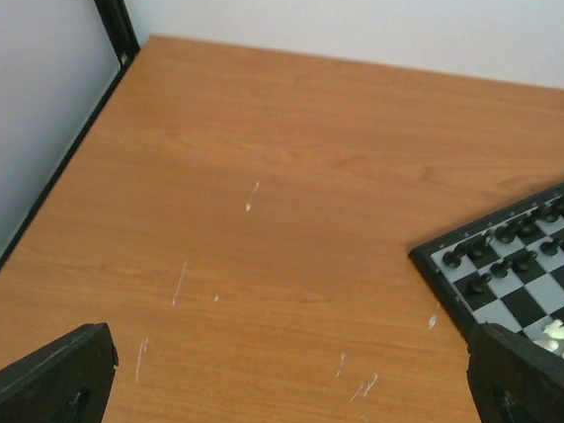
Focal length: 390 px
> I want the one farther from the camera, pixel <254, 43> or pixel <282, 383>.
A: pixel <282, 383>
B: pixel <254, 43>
B
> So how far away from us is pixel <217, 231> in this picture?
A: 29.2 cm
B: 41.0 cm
B
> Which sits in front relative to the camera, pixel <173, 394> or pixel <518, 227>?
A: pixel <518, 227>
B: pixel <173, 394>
B
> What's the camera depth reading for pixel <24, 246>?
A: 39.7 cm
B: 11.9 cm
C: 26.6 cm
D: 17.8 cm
A
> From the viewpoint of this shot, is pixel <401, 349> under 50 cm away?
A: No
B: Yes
B
